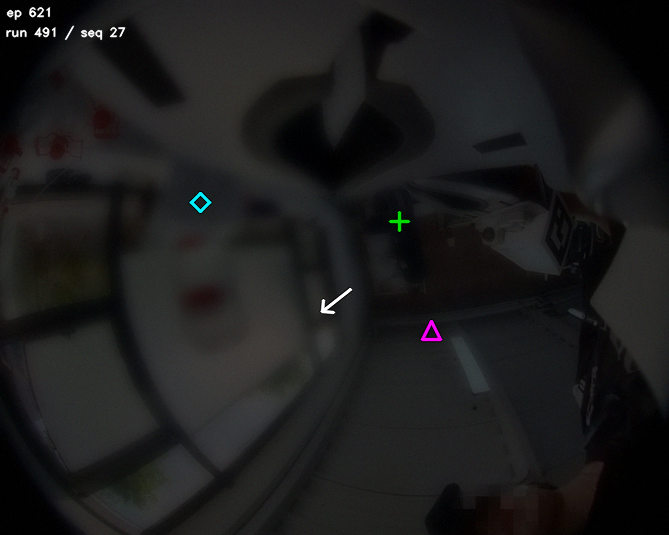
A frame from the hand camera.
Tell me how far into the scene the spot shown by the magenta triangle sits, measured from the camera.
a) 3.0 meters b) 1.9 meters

a

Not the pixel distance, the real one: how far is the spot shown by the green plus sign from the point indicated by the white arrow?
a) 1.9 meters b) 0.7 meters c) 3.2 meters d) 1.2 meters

a

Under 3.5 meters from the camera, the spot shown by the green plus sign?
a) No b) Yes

b

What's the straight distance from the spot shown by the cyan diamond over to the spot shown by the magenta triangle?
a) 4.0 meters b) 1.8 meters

a

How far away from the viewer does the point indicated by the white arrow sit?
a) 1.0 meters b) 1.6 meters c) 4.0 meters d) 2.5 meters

d

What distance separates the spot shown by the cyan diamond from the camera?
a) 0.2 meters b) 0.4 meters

b

